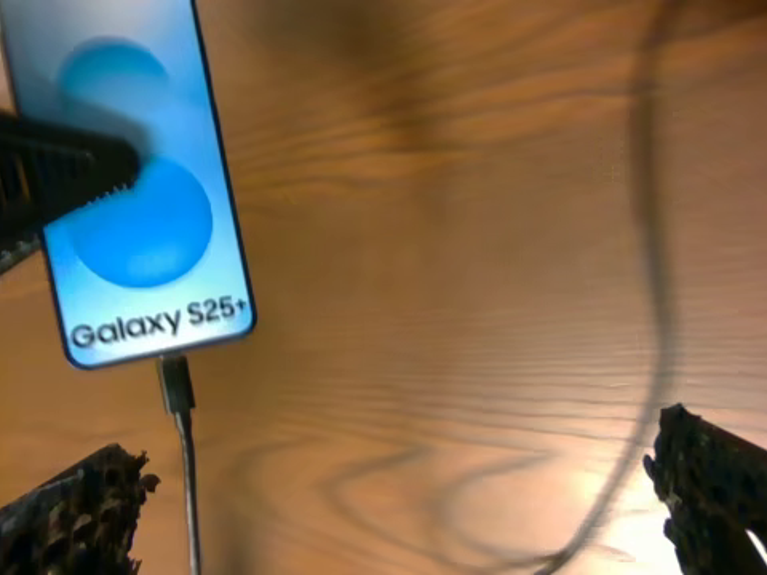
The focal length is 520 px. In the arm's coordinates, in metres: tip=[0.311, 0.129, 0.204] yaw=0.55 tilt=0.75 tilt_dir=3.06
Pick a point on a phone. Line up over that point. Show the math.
Phone: pixel (104, 56)
Where the gripper would land: (627, 349)
Error right in the picture ≈ -0.150 m
Error up in the picture ≈ 0.121 m
Picture right, in the arm's axes = (cos(yaw), sin(yaw)) = (cos(0.55), sin(0.55)) = (0.853, 0.523)
Picture up, in the arm's axes = (-sin(yaw), cos(yaw)) = (-0.523, 0.853)
Move = error right × picture right + error up × picture up = -0.150 × (0.853, 0.523) + 0.121 × (-0.523, 0.853) = (-0.191, 0.025) m
Target = tip + move = (0.311, 0.129) + (-0.191, 0.025) = (0.120, 0.154) m
Distance to move = √((-0.191)² + 0.025²) = 0.193 m
Lined up to begin with (within 0.02 m)? 0.193 ≥ 0.02, so no
